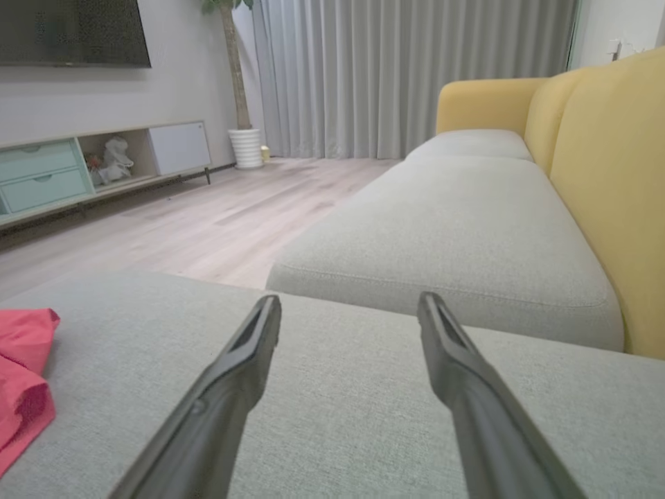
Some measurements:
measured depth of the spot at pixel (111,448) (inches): 8.6
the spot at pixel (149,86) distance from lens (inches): 106.5
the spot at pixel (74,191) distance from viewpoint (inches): 77.1
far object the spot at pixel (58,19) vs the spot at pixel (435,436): spot at pixel (58,19)
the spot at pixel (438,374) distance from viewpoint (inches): 3.2
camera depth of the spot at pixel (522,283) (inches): 18.1
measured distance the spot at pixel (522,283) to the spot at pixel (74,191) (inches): 90.5
